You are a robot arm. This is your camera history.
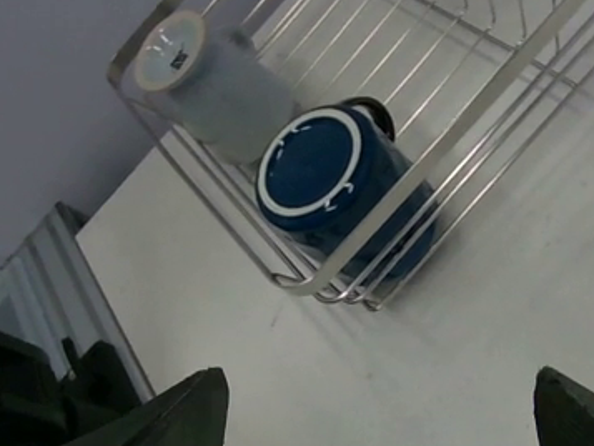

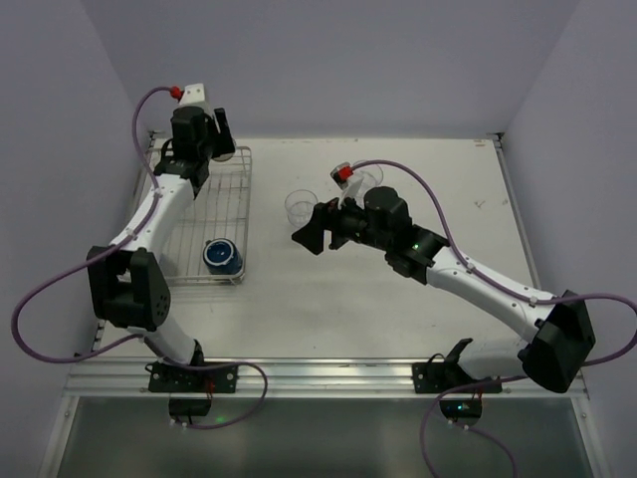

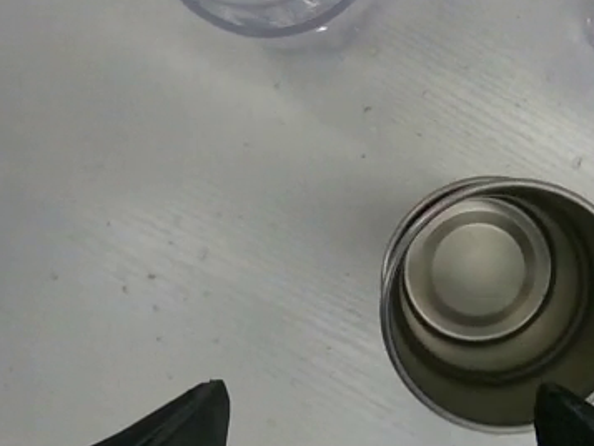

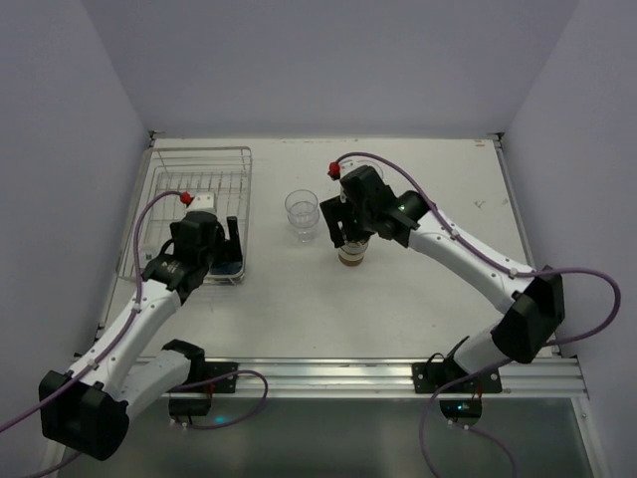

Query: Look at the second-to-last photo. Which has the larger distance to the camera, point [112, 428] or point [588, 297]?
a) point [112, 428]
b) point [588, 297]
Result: a) point [112, 428]
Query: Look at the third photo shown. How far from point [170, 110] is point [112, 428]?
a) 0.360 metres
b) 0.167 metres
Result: b) 0.167 metres
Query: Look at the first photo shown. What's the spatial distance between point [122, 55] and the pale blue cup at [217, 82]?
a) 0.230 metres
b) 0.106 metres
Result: b) 0.106 metres
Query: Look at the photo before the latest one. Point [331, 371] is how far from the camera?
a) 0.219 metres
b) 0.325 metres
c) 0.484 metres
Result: b) 0.325 metres
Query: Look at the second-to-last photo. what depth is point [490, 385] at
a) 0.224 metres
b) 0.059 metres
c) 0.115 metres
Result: a) 0.224 metres
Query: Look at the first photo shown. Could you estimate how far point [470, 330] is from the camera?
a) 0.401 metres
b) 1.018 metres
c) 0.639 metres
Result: a) 0.401 metres
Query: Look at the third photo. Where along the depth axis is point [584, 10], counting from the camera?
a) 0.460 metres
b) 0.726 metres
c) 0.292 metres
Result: c) 0.292 metres
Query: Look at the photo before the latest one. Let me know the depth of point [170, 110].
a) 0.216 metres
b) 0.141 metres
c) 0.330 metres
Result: c) 0.330 metres
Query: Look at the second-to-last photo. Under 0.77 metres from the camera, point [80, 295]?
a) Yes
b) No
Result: a) Yes
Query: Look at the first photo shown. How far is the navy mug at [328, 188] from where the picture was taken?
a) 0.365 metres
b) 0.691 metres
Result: a) 0.365 metres
